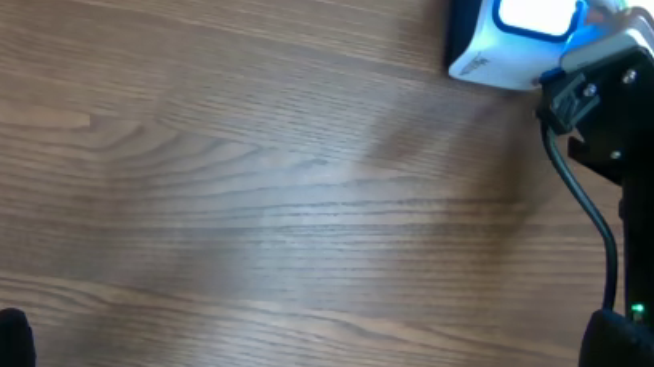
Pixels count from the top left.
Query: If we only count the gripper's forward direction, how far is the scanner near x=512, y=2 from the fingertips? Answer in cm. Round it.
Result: 34 cm
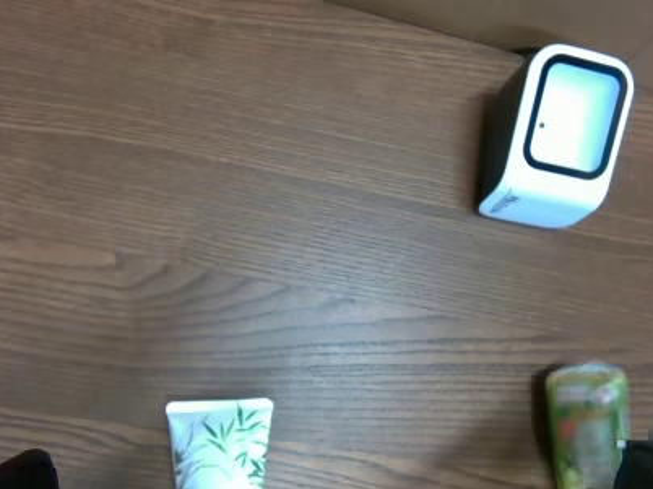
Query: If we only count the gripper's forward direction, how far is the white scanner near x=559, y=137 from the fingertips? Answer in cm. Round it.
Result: 34 cm
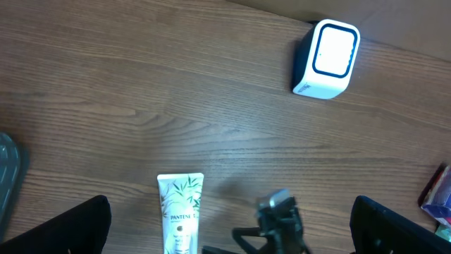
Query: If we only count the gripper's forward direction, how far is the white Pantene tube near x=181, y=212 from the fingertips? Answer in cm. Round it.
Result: 20 cm
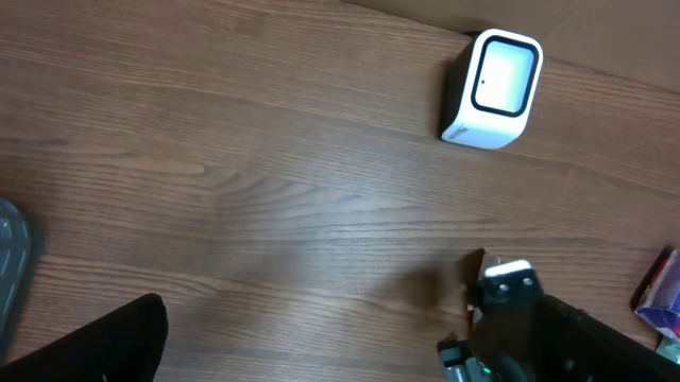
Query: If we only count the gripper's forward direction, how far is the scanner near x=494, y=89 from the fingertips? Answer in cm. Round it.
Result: 34 cm
